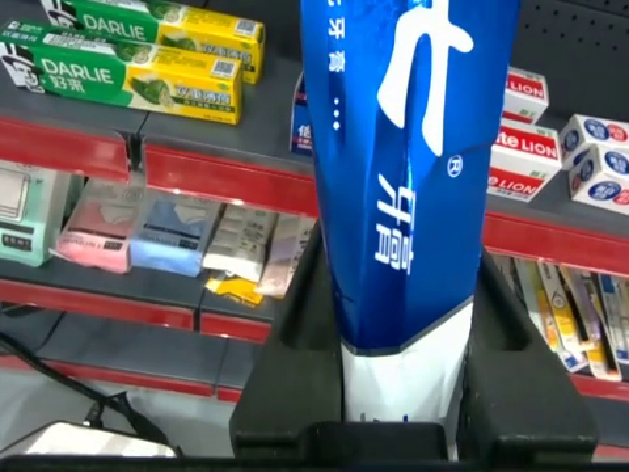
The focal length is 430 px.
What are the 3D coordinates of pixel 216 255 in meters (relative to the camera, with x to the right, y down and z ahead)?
(-0.165, 0.033, 0.739)

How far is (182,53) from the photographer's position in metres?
0.37

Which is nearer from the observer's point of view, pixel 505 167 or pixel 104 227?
pixel 505 167

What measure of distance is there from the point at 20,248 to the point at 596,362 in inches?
39.10

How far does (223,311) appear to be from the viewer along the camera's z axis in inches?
29.24

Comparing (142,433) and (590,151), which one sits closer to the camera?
(590,151)

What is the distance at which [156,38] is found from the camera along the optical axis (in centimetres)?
40.1

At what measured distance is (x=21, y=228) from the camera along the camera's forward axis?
712mm

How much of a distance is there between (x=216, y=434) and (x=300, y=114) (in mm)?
949

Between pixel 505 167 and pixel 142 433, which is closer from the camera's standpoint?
pixel 505 167

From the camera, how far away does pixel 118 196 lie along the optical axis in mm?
770

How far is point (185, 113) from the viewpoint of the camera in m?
0.39

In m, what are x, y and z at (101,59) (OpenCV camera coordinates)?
(-0.170, -0.141, 0.359)

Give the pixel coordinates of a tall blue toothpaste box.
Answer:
[393, 131]

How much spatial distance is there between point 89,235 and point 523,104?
2.204ft

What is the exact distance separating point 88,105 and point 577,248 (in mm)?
460

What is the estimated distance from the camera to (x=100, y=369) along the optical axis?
103.7cm

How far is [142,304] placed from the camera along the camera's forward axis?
2.414ft
